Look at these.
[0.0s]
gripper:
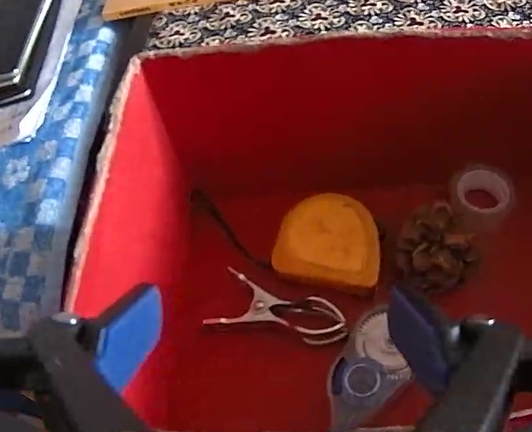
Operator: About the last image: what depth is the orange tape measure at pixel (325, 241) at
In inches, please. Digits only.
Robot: 11.9
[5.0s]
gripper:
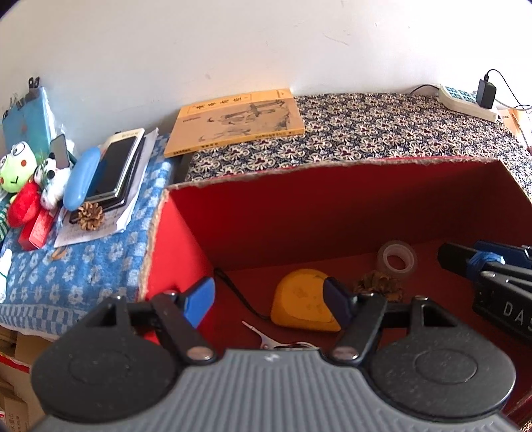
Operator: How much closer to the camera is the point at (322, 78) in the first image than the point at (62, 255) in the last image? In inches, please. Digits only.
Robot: 2.0
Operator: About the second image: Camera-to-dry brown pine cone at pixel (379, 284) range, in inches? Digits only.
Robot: 7.6
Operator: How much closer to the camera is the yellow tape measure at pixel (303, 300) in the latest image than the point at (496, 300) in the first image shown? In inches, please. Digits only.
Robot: 3.2
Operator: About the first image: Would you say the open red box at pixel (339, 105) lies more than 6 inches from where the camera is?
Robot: yes
